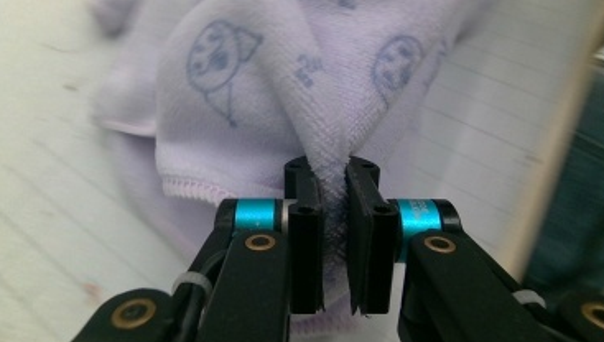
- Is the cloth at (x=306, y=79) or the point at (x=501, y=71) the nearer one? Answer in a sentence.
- In this photo, of the cloth at (x=306, y=79) and the point at (x=501, y=71), the one closer to the camera is the cloth at (x=306, y=79).
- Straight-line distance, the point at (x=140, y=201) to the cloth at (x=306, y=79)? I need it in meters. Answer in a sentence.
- Going straight from the point at (x=140, y=201) to the cloth at (x=306, y=79) covers 0.116 meters.
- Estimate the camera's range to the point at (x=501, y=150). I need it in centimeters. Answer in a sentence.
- The point at (x=501, y=150) sits 18.7 centimeters from the camera.
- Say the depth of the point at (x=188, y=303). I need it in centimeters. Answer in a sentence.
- The range from the camera to the point at (x=188, y=303) is 6.0 centimeters.
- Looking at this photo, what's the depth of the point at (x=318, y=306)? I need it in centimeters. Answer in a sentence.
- The camera sees the point at (x=318, y=306) at a depth of 8.6 centimeters.
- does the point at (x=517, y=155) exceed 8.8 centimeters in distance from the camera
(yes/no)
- Yes.
